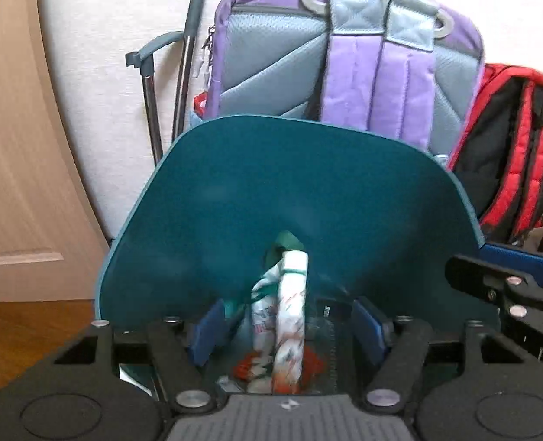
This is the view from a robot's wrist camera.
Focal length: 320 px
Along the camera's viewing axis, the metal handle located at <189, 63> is four hundred twenty-seven millimetres out.
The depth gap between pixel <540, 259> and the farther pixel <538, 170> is two hundred eighty-four millimetres.
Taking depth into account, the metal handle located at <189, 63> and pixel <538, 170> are five hundred ninety-five millimetres apart.
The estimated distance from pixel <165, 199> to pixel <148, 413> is one hundred eighty-three millimetres.
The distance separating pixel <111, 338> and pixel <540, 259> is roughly one hundred ninety-seven millimetres.
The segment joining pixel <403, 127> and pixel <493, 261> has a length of one hundred eighty-two millimetres.
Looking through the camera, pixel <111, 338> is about eighty-four millimetres away.
